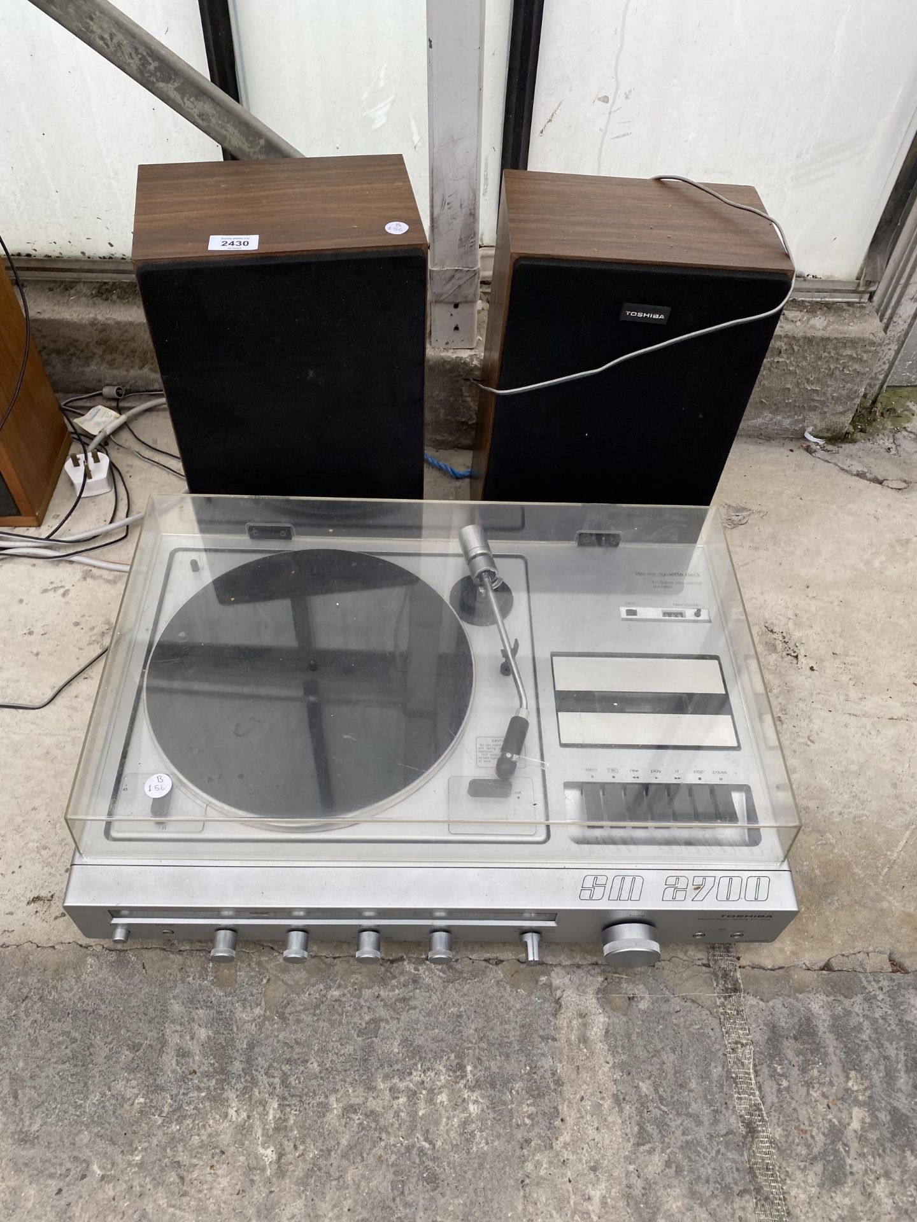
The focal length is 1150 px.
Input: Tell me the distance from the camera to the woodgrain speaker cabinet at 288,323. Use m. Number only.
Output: 0.998
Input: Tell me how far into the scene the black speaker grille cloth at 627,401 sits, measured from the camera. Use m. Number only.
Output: 1.069
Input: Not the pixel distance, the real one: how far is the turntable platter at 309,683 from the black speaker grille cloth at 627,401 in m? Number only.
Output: 0.396
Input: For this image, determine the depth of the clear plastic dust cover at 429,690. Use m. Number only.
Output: 0.963
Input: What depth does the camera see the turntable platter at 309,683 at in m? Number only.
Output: 0.961
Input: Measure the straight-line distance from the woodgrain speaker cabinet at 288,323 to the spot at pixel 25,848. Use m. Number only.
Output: 0.520
